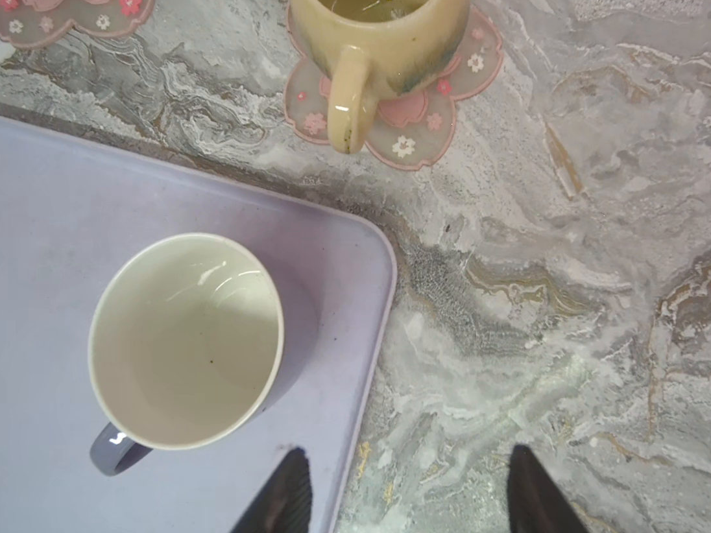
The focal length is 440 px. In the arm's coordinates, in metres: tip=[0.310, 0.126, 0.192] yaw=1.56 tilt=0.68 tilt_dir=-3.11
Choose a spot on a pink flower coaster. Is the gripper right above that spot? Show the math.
Pink flower coaster: at (412, 128)
Where the gripper would land: (410, 376)
Error right in the image ≈ 0.002 m
Error up in the image ≈ 0.150 m
Image right, in the arm's axes = (cos(yaw), sin(yaw)) = (cos(1.56), sin(1.56)) = (0.011, 1.000)
Image up, in the arm's axes = (-sin(yaw), cos(yaw)) = (-1.000, 0.011)
Move = error right · image right + error up · image up = 0.002 · (0.011, 1.000) + 0.150 · (-1.000, 0.011) = (-0.150, 0.004) m
Goal = tip + move = (0.310, 0.126) + (-0.150, 0.004) = (0.160, 0.130) m
Distance to move = √((-0.150)² + 0.004²) = 0.150 m
Lined up (within 0.02 m)? 0.150 ≥ 0.02, so no
